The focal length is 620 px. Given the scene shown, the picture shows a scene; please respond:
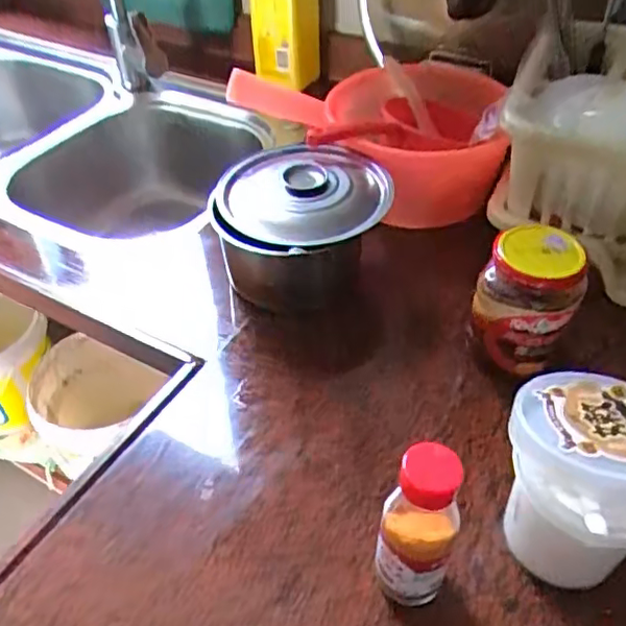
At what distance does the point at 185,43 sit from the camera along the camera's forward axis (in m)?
1.327

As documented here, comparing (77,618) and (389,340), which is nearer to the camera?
(77,618)

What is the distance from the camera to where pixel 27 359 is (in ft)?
4.259

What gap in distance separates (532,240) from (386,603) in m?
0.284

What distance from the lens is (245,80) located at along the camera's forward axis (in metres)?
0.712

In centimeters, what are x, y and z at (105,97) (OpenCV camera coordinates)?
(-36.0, -37.5, 108.6)

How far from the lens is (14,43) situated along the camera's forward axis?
1.239 m

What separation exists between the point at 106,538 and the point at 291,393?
0.595 ft

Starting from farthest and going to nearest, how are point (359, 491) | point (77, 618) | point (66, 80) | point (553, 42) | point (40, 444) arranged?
point (40, 444)
point (66, 80)
point (553, 42)
point (359, 491)
point (77, 618)

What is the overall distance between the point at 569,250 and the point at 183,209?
765mm

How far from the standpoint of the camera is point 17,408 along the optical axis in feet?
4.362

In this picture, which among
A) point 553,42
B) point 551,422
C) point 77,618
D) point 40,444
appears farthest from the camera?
point 40,444

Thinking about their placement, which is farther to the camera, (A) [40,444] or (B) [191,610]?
(A) [40,444]

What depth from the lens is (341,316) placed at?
0.609 m

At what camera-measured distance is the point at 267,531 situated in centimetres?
45.8

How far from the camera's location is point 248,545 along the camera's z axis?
45.2cm

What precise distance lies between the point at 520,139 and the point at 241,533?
412mm

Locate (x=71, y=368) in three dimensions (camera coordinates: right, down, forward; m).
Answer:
(-0.502, 0.116, 1.298)

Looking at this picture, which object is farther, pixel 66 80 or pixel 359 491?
pixel 66 80

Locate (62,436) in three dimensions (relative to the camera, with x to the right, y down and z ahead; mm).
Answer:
(-443, 218, 1102)

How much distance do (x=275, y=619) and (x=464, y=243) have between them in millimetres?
403

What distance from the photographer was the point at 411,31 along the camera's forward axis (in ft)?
3.296

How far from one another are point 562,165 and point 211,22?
82.7 centimetres
